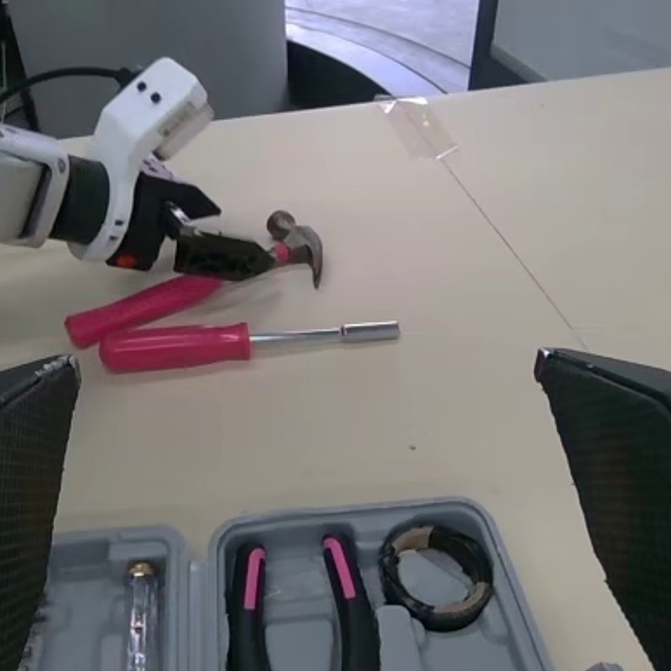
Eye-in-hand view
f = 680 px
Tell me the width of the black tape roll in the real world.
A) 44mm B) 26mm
A
